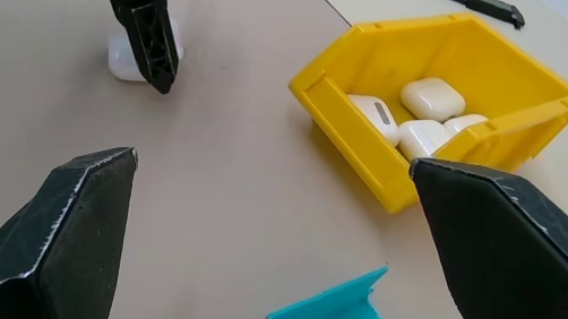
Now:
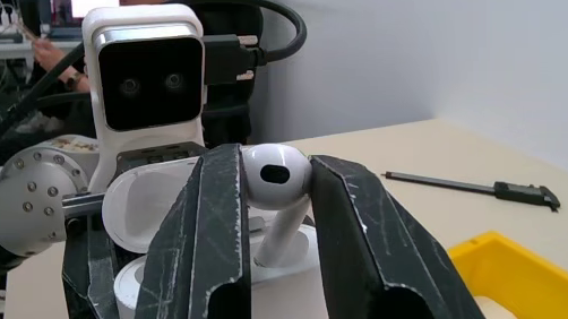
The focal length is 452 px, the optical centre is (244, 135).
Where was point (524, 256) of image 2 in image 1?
[493, 40]
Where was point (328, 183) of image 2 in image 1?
on the gripper
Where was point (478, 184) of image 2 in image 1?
out of view
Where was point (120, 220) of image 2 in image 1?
out of view
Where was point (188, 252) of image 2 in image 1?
on the gripper
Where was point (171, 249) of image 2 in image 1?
on the gripper
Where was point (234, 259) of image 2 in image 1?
on the gripper
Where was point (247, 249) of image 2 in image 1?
on the gripper
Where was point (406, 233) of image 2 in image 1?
on the gripper
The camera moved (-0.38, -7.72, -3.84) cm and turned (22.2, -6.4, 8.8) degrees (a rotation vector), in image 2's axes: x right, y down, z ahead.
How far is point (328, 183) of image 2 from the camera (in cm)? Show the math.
In image 1: it moves with the camera, so can't triangulate
Depth ~ 8.4 cm
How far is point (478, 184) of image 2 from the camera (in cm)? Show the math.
In image 1: out of view, so can't triangulate
Depth ~ 65.7 cm
